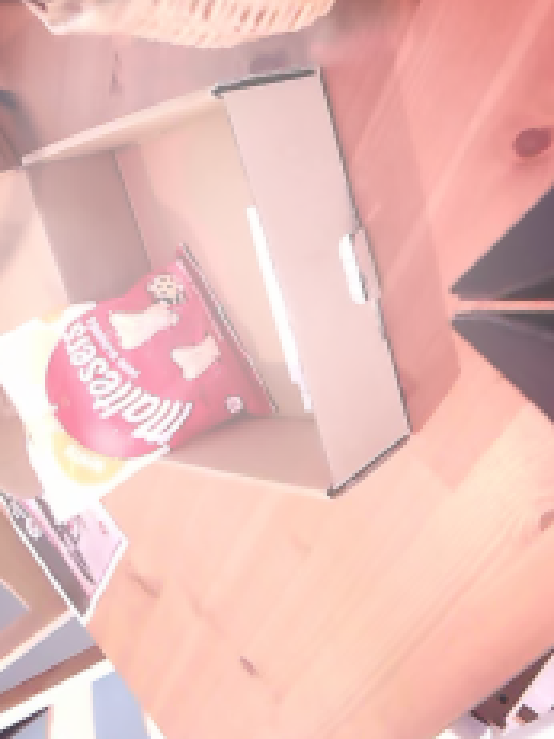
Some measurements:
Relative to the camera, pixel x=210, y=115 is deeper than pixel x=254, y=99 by 9.6 cm.
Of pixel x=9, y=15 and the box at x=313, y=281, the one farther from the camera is pixel x=9, y=15.
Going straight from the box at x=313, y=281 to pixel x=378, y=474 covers 14.3 cm.
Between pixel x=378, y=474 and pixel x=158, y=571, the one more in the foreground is pixel x=378, y=474.
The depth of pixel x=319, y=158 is 35.7 cm.
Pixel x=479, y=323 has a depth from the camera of 11.5 cm.
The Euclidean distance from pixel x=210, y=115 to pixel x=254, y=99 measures 10.3 cm.
